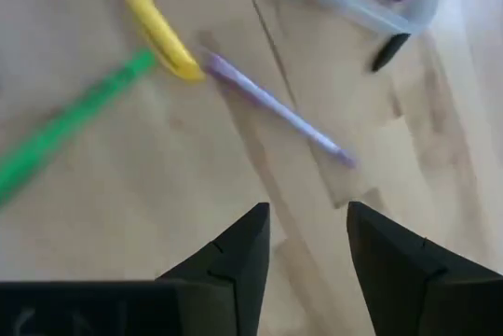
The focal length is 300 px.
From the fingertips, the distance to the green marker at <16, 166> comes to 168 millimeters.
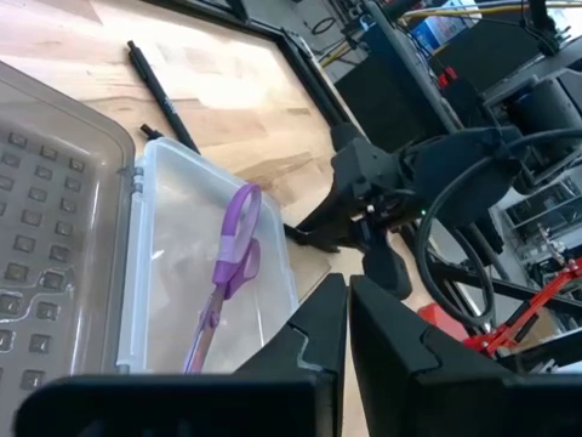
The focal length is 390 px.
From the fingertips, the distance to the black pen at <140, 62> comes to 337 millimeters.
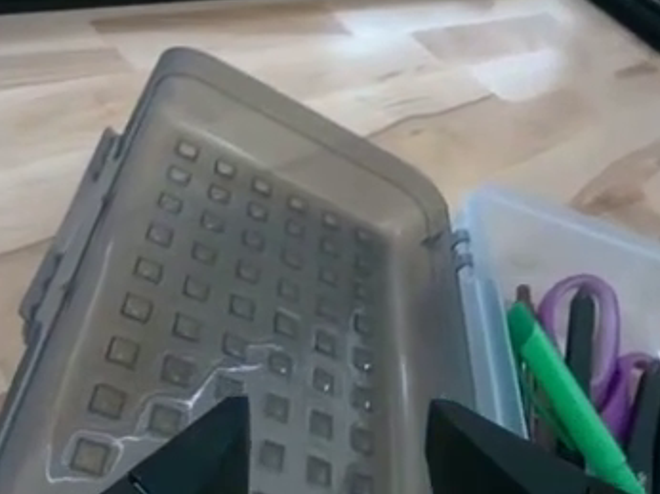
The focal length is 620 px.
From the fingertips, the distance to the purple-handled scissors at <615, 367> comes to 180 millimeters.
